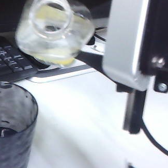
(1) Judging from the image, how far is the bottle at pixel x=53, y=27 from the spot at pixel x=154, y=50? No need to be exact.
Solution: 9 centimetres
(2) How far away from the viewer does the bottle at pixel x=53, y=27 sit? No need to be exact.
Solution: 19 centimetres
(3) Range to the spot at pixel x=79, y=73? No need to be exact.
Solution: 46 centimetres
(4) distance from camera to the spot at pixel x=25, y=78? No need to be exact.
Solution: 41 centimetres
(5) Depth of the spot at pixel x=68, y=58 from the viewer? No need to be exact.
Solution: 21 centimetres
(6) What's the camera depth reading for the spot at pixel x=67, y=94? No need to be exact.
Solution: 40 centimetres
(7) Distance of the spot at pixel x=138, y=116 relative to the spot at pixel x=25, y=78? No need to be exact.
Solution: 25 centimetres
